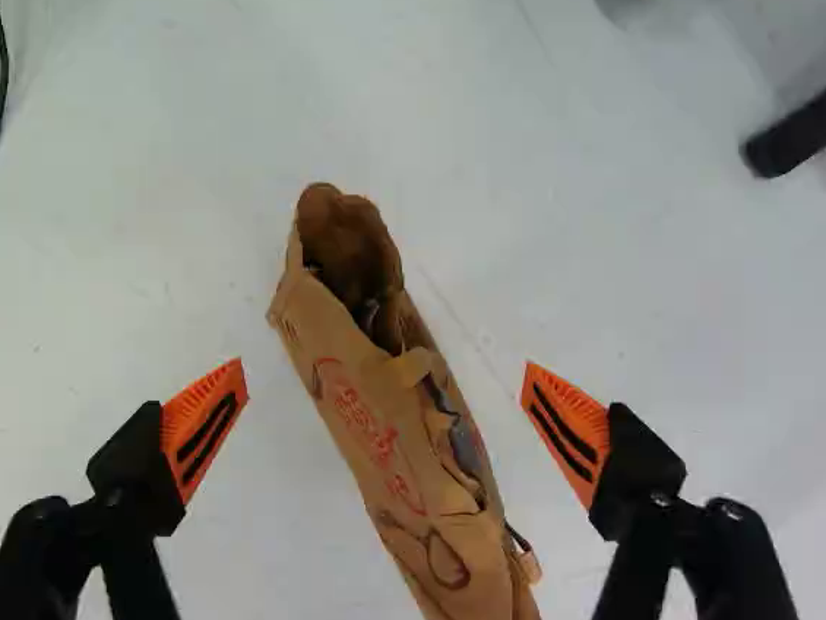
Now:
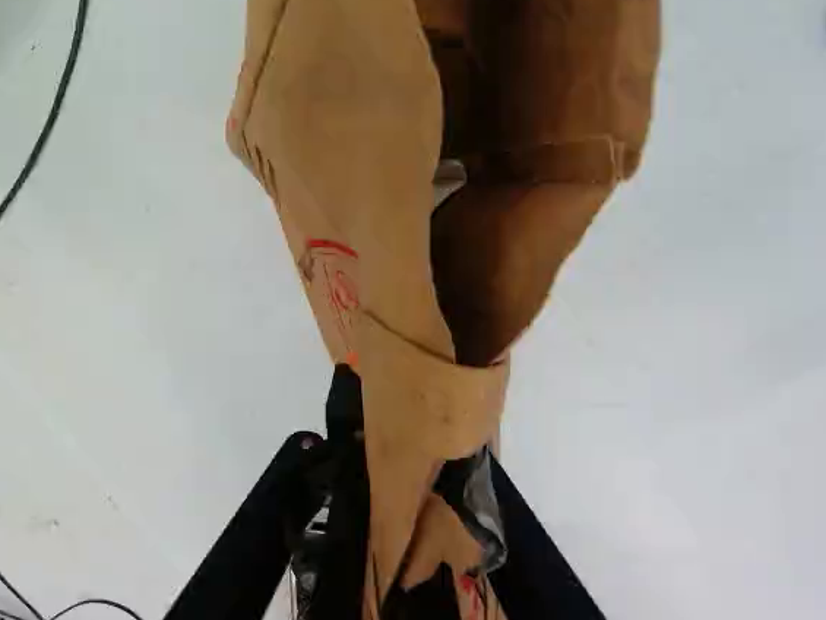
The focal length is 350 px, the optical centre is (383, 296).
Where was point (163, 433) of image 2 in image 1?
out of view
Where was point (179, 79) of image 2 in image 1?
[93, 210]
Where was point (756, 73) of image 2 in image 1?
[684, 203]
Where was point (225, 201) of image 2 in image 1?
[135, 340]
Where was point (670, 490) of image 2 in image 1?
out of view
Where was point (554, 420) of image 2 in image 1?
[550, 596]
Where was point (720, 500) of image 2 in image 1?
out of view
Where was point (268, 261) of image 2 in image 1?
hidden
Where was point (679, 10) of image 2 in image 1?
[601, 151]
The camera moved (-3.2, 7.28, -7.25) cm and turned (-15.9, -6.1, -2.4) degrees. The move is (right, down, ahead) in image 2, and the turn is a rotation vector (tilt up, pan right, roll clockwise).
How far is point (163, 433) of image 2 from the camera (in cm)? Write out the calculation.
In image 1: out of view, so can't triangulate
Depth by eye ≈ 80.5 cm
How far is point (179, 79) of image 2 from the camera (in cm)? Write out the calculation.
In image 1: (93, 210)
Lens distortion: small
With the camera's turn undone = (93, 210) rotated by (15.9, 6.1, 2.4) degrees = (128, 96)
Disparity in x = 128 - 179 = -51 px
Pixels from centre = 128 - 383 = -255 px
Depth = (focal length × move right - pixels from centre × move ahead) / disparity = (350 × (-3.2) - (-255) × (-7.25)) / (-51) = (-1120 - 1848.75) / (-51) = -2968.75 / (-51) = 58.2 cm
